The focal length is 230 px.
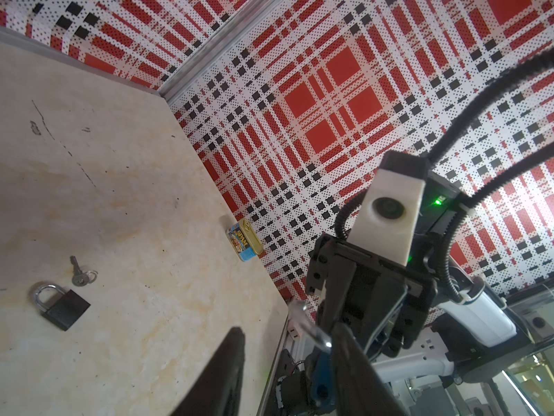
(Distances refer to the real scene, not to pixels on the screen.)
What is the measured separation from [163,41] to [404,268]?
2.344 ft

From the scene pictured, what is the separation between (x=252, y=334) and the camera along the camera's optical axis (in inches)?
20.69

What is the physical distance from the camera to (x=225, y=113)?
0.73 meters

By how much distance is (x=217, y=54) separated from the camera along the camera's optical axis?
27.33 inches

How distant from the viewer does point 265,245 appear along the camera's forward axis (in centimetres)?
78.3

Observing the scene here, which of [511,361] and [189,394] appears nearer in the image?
[189,394]

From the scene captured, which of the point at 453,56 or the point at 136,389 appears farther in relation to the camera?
the point at 453,56

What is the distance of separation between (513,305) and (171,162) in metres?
0.96

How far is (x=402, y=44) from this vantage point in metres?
0.58

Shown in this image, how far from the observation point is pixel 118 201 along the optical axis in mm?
405

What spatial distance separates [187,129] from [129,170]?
36.0 centimetres

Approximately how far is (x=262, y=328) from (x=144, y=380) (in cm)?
29.5

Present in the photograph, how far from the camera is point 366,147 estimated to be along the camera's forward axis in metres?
0.65

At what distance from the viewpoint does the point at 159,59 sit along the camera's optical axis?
63.7cm

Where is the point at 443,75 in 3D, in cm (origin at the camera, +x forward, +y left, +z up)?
(57.4, -42.4, 31.5)

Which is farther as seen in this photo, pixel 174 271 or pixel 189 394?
pixel 174 271

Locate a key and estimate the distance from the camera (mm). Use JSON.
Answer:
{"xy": [78, 275], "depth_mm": 304}

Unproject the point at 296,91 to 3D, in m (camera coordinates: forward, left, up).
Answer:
(0.668, -0.058, 0.314)
